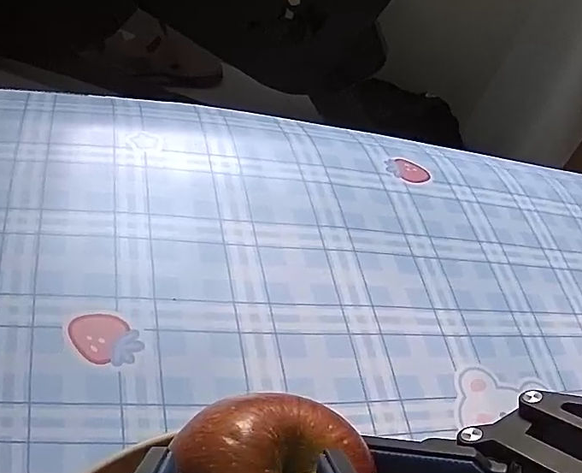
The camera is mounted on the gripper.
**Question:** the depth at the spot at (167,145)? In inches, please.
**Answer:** Somewhere near 12.8 in.

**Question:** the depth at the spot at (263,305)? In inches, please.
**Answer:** Somewhere near 10.7 in.

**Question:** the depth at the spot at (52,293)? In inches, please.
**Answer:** Somewhere near 9.5 in.

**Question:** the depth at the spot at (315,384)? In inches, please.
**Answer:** Somewhere near 9.9 in.

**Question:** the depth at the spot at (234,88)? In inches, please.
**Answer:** Somewhere near 47.1 in.

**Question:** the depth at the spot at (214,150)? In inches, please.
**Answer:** Somewhere near 13.2 in.

